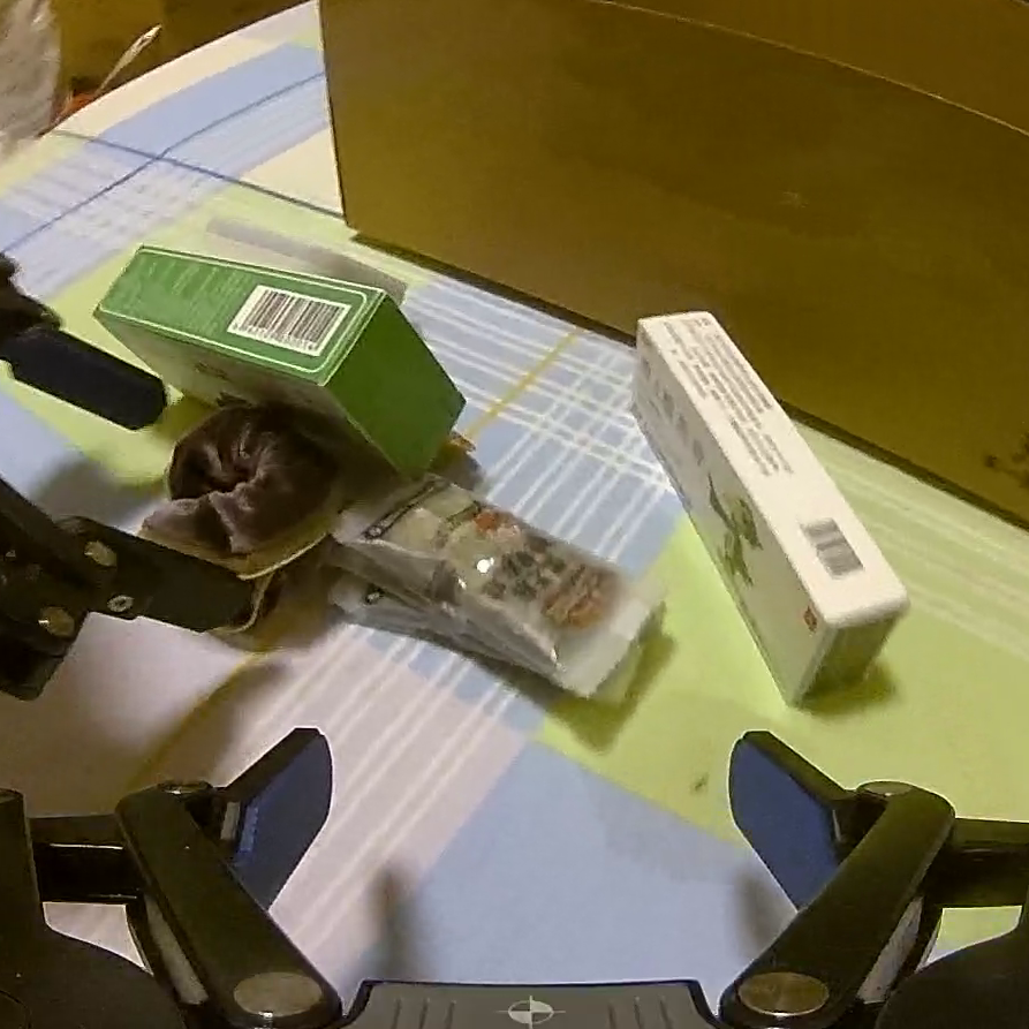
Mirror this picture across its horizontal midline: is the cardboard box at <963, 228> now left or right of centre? Right.
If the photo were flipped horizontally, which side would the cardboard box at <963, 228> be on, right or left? Left.
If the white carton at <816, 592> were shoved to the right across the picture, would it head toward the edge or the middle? The edge.
